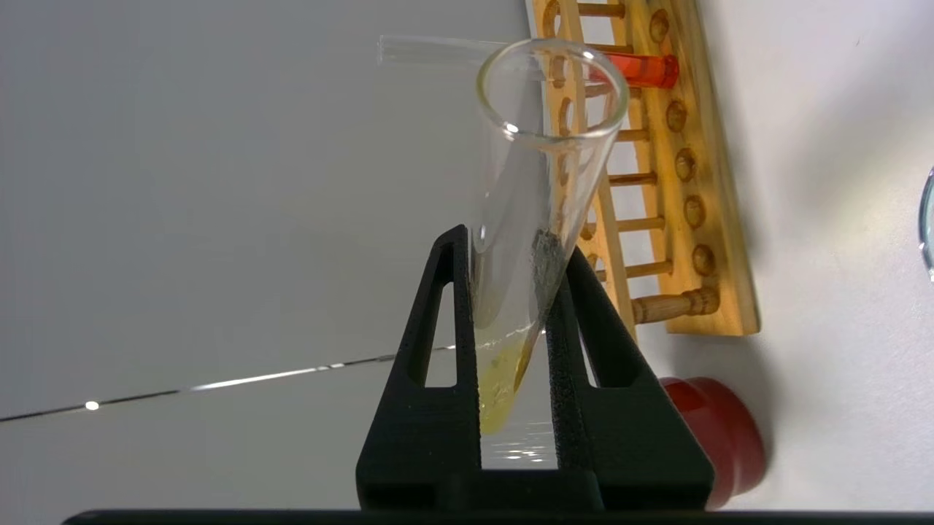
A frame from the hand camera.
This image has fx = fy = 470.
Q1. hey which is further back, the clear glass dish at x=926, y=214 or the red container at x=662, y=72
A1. the red container

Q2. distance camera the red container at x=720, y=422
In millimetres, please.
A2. 264 mm

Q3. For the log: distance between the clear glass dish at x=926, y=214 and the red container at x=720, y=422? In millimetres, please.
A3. 142 mm

